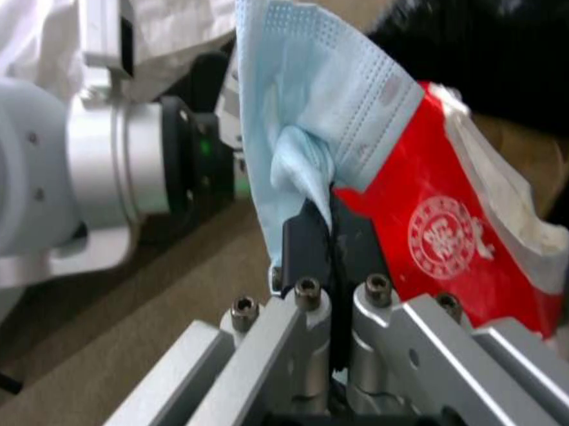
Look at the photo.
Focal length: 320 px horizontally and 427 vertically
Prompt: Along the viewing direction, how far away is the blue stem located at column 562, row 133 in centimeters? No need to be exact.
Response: I don't see the blue stem anywhere in the frame.

